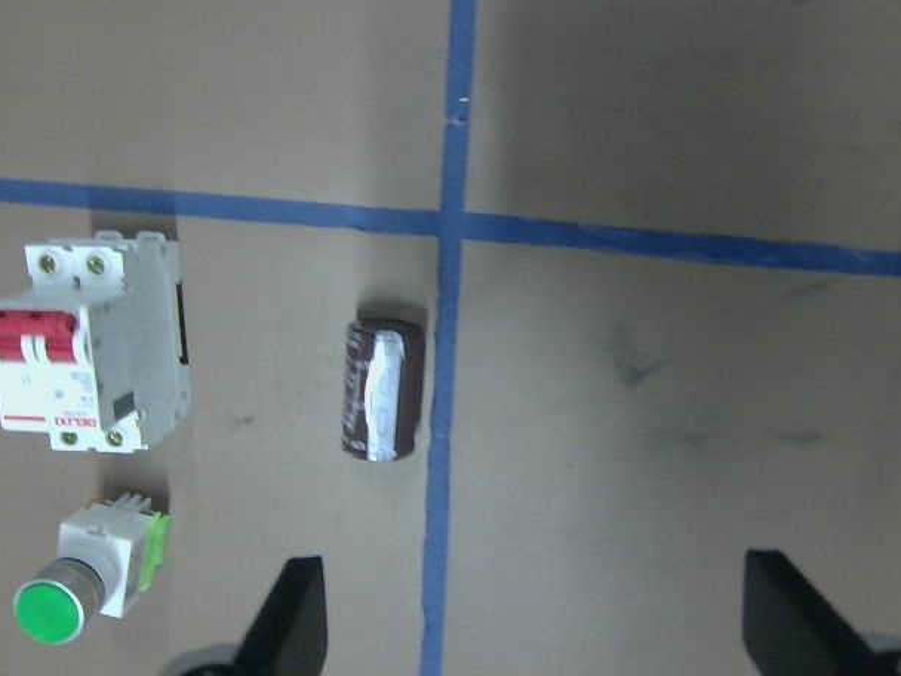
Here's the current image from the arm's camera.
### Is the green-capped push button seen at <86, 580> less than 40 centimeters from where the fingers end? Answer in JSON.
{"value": true}

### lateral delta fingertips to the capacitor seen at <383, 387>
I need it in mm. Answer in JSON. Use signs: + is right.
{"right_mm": -48}

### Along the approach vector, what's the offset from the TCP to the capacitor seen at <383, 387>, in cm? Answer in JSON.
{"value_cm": 10}

